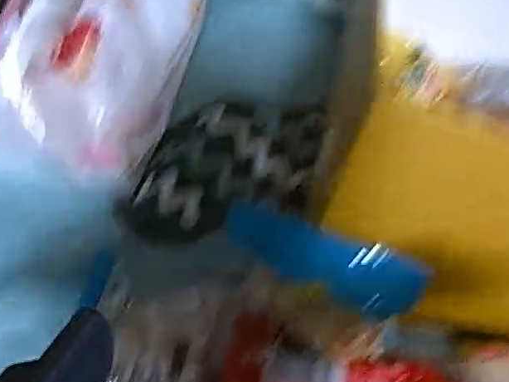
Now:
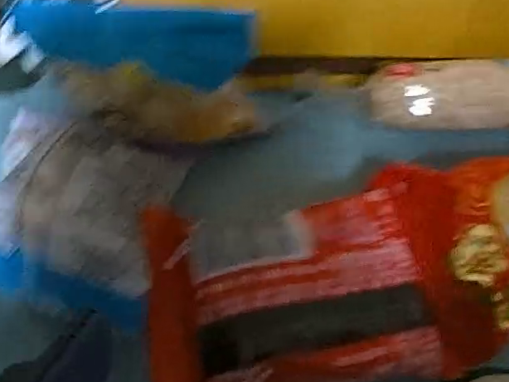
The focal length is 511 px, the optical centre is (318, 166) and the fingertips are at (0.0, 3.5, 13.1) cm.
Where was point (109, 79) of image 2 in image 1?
[290, 287]
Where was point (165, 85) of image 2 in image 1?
[337, 307]
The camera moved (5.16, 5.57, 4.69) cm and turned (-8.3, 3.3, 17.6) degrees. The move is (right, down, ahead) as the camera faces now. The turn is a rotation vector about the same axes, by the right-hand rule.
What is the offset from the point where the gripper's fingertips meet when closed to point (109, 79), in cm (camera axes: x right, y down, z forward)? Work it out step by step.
In image 1: (290, 287)
Lens distortion: too large to triangulate
Estimated depth ≈ 14.0 cm
Right of the camera ≈ -6.1 cm
Down from the camera ≈ -2.6 cm
Offset = (right, down, depth) − fingertips = (-6.1, -2.6, 14.0) − (0.0, 3.5, 13.1) = (-6.1, -6.1, 0.9) cm
Between the fingers? no
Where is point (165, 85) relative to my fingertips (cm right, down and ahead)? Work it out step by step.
In image 1: (337, 307)
Lens distortion: small
Without the rotation = (337, 307) rotated by (8.3, -3.3, -17.6) degrees = (337, 223)
Disparity in x = 337 − 165 = 172 px
Pixels from centre = 337 − 318 = 19 px
Depth = (focal length × move right − pixels from centre × move ahead) ÷ disparity = (511 × 5.16 − 19 × 4.69) ÷ 172 = (2636.76 − 89.11) ÷ 172 = 2547.65 ÷ 172 = 14.8 cm
Right of the camera ≈ -4.6 cm
Down from the camera ≈ -2.4 cm
Offset = (right, down, depth) − fingertips = (-4.6, -2.4, 14.8) − (0.0, 3.5, 13.1) = (-4.6, -5.9, 1.7) cm
Between the fingers? no
